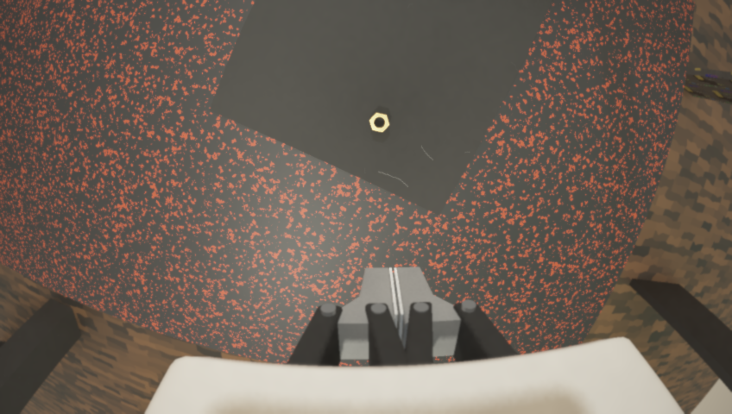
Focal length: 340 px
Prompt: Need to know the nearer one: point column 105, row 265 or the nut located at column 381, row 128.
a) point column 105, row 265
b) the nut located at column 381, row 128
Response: b

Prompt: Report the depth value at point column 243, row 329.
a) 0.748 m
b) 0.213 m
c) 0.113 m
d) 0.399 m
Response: d

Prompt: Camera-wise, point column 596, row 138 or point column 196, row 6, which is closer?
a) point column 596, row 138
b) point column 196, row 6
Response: b

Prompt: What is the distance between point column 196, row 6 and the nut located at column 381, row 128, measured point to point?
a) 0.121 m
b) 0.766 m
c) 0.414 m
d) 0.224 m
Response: d

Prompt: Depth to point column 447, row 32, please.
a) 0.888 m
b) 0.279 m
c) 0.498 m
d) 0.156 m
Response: b

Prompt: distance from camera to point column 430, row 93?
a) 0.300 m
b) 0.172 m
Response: a

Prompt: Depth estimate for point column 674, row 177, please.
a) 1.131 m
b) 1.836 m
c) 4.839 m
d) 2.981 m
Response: a

